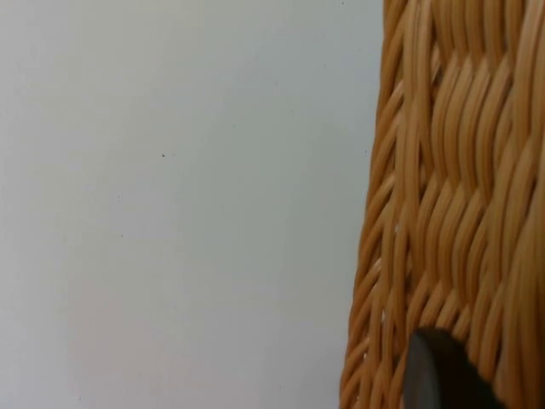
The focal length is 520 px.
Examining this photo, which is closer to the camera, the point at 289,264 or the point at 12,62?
the point at 12,62

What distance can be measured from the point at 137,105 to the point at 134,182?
1.33 inches

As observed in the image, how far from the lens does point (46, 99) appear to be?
0.700ft

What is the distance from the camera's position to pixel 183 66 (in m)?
0.23

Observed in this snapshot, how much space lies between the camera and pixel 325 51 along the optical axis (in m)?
0.26

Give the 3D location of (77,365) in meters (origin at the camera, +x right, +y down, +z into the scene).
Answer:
(-0.086, 0.066, 0.229)

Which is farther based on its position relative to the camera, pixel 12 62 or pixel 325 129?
pixel 325 129

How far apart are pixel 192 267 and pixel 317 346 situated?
0.275ft

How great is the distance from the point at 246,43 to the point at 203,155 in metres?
0.06

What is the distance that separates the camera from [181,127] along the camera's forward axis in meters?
0.24

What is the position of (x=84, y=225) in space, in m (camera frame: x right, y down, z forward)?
(-0.082, 0.005, 0.224)

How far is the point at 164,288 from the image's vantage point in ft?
0.79

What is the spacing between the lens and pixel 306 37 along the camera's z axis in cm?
25.9

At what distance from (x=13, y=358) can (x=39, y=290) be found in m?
0.03

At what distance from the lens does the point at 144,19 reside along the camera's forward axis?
0.23m

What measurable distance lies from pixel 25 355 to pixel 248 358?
0.10 metres

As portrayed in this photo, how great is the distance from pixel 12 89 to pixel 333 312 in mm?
185

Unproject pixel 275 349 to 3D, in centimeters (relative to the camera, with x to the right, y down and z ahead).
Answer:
(0.0, 7.0, 27.0)

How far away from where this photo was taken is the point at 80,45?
21.7 cm

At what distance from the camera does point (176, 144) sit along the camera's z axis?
237 mm
